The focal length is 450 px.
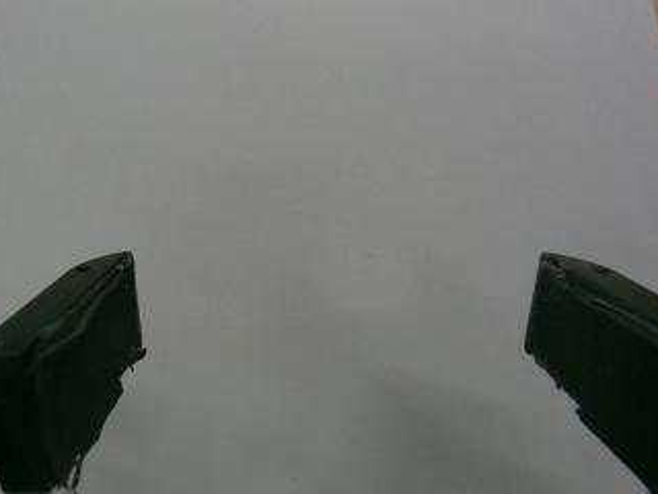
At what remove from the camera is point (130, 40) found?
218 mm

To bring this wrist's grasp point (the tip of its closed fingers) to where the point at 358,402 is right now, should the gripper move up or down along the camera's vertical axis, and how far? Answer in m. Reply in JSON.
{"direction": "down", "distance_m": 0.039}

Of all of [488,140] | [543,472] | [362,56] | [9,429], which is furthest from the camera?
[362,56]

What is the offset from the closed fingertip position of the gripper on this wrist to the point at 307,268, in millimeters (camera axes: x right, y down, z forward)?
(-7, 1, 41)

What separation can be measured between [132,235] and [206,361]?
0.185ft

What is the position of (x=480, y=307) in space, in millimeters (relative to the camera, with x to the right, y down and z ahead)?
(49, 20, 150)

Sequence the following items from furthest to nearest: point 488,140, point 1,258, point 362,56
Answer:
point 362,56 > point 488,140 > point 1,258

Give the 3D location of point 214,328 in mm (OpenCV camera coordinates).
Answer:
(-37, 26, 141)

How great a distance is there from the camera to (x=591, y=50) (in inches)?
8.74

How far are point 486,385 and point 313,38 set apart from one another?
17.6 cm

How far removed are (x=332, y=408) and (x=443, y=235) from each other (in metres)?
0.073

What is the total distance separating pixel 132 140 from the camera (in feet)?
0.596

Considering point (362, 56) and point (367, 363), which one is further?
point (362, 56)

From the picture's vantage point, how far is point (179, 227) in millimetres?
160

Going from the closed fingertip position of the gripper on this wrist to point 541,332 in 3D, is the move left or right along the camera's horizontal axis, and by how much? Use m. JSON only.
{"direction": "right", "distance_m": 0.042}

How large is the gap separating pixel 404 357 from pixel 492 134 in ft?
0.343

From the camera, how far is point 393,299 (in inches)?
5.90

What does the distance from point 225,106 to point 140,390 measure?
123 mm

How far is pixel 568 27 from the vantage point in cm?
23.0

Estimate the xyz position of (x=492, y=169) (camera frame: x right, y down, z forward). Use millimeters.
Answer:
(64, -30, 181)

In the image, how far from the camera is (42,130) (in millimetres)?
183

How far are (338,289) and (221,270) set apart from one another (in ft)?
0.133

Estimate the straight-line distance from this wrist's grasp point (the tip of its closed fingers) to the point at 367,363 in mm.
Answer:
40

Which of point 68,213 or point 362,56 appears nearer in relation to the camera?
point 68,213

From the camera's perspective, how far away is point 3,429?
57 millimetres

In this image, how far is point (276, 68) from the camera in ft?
0.681

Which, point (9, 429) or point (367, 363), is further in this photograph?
point (367, 363)
